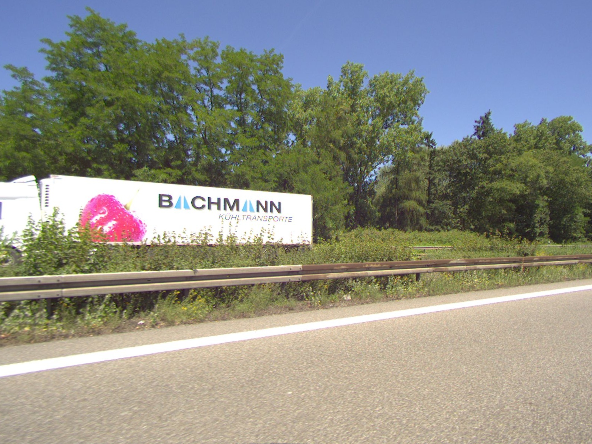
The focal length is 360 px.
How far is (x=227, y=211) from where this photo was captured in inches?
763

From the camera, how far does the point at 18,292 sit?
4669 millimetres

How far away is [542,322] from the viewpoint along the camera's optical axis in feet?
20.0

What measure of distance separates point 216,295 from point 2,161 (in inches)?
935

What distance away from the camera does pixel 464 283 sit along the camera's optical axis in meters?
9.54

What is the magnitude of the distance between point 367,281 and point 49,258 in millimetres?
6143

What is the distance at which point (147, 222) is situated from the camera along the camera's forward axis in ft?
56.1

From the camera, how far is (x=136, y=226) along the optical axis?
16.9 m

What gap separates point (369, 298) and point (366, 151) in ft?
159

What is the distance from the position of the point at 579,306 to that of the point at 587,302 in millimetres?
630

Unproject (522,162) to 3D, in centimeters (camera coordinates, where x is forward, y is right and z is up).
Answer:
(5584, 3376, 845)

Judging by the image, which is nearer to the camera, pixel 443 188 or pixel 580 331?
pixel 580 331

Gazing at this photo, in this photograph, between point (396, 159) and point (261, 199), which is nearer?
point (261, 199)

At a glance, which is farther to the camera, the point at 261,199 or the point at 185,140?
the point at 185,140

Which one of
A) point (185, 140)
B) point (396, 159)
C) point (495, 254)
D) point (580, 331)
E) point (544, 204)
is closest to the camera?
point (580, 331)

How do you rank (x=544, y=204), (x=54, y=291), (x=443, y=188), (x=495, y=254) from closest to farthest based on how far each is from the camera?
(x=54, y=291)
(x=495, y=254)
(x=443, y=188)
(x=544, y=204)

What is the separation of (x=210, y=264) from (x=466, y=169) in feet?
201

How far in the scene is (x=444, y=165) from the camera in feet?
207

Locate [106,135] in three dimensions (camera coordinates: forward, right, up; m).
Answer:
(28.51, -15.10, 6.60)

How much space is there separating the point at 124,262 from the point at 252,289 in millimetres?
2179

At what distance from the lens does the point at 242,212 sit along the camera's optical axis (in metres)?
19.9

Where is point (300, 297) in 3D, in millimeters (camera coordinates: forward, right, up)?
(7585, 87, -1504)

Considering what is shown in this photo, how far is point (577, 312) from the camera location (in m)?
6.85
